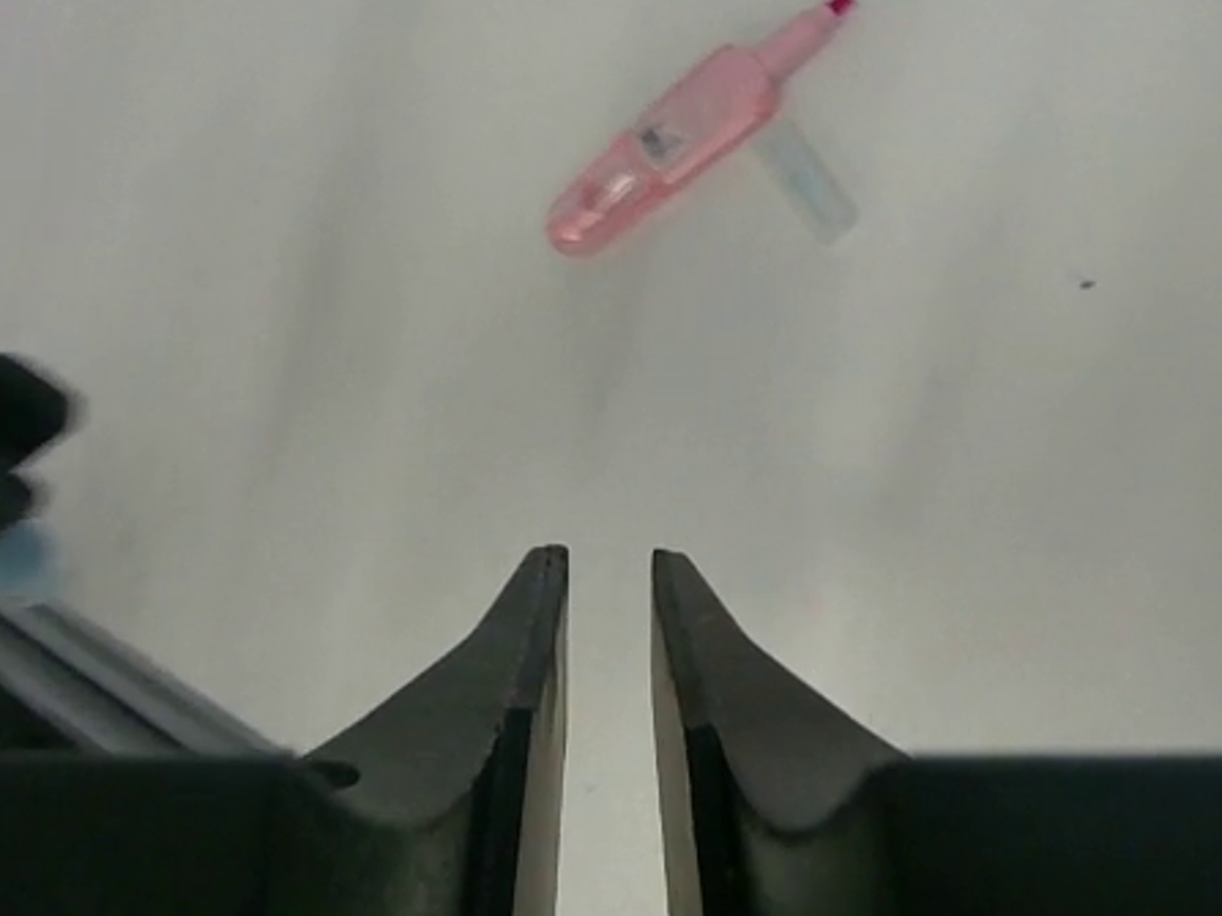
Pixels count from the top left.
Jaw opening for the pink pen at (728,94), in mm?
Approx. 27 millimetres
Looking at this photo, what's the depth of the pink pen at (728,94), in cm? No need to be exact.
Approx. 32 centimetres
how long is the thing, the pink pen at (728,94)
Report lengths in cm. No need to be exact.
Approx. 12 centimetres
